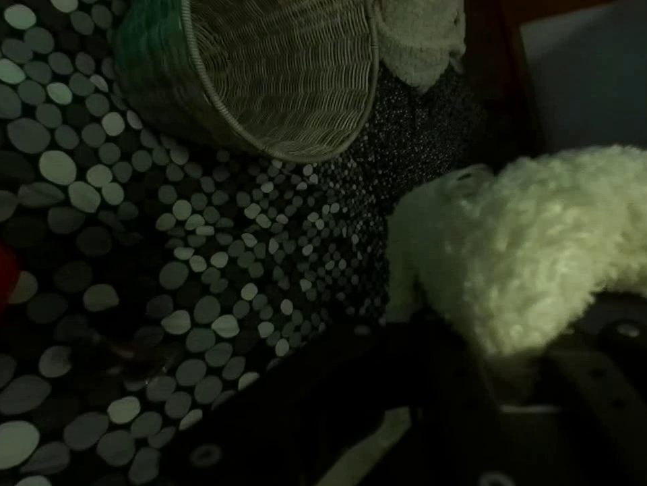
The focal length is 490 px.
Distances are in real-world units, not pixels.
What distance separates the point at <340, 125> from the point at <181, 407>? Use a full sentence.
The 3D distance between the point at <340, 125> and the point at <181, 407> comes to 47.7 centimeters.

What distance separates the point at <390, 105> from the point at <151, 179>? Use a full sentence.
The 3D distance between the point at <390, 105> and the point at <151, 179> comes to 64.1 centimeters.

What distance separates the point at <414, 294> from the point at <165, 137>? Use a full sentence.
The 3D distance between the point at <414, 294> and the point at <165, 137> comes to 67.7 centimeters.

